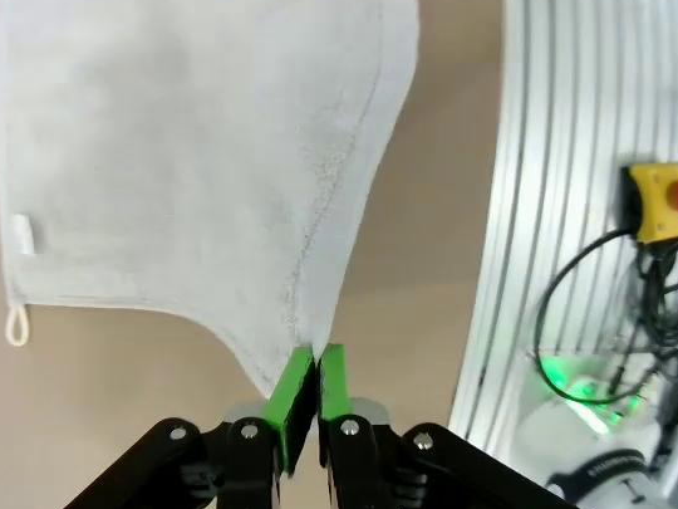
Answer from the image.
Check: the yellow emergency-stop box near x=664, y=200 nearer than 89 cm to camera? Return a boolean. true
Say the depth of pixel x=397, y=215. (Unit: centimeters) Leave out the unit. 29.8
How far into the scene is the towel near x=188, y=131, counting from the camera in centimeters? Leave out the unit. 27.8
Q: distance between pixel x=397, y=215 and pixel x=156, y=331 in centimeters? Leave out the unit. 19.2
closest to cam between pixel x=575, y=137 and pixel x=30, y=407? pixel x=30, y=407
